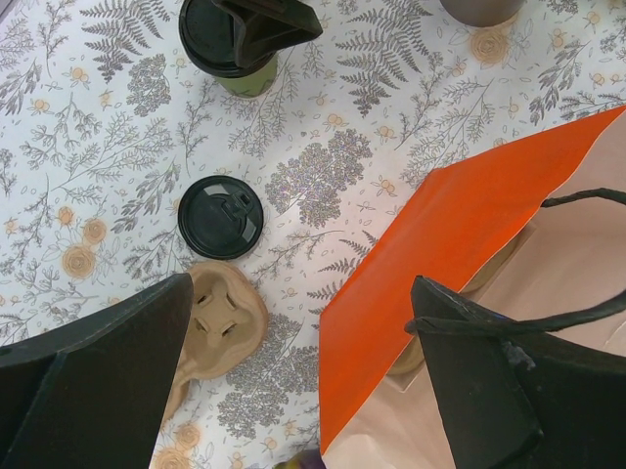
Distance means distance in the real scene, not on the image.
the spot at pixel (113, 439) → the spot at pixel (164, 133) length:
0.41 m.
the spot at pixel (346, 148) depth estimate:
0.44 m.
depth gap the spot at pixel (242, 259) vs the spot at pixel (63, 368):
0.37 m.
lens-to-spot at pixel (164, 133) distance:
0.44 m.
